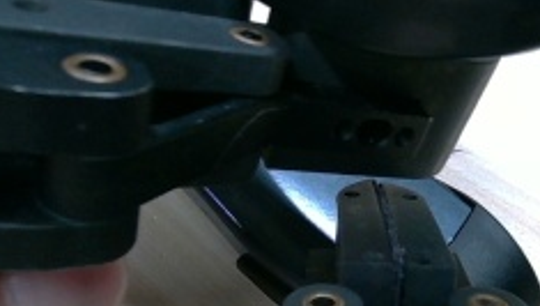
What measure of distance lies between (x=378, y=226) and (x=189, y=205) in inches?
2.49

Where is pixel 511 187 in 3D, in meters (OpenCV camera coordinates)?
(0.070, 0.010, 0.136)

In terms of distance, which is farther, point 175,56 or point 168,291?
point 168,291

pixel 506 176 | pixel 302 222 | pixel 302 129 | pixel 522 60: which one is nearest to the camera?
pixel 302 129

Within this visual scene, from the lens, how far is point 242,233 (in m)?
0.122

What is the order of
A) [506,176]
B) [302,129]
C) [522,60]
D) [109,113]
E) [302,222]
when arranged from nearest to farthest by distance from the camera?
[109,113]
[302,129]
[302,222]
[506,176]
[522,60]

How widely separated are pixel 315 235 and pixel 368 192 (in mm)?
16

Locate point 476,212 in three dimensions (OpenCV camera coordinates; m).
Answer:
(0.049, 0.014, 0.113)

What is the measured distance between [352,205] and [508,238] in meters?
0.039

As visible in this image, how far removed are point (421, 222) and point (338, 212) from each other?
0.057ft

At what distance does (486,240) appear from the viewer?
0.108m

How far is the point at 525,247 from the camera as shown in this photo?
124 millimetres

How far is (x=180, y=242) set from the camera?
0.443 ft

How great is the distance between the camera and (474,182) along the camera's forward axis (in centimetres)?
13.9

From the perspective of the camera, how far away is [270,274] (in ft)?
0.393

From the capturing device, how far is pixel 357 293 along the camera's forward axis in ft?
0.283

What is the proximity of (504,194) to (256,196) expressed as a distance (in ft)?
0.233

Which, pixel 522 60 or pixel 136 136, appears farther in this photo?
pixel 522 60

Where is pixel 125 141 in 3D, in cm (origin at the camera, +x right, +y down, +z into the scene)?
(-1.3, -0.1, 4.9)

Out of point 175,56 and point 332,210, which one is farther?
point 332,210

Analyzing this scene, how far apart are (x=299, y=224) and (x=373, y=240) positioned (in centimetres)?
2.7

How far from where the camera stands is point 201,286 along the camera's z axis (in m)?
0.126

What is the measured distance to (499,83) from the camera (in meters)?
0.164
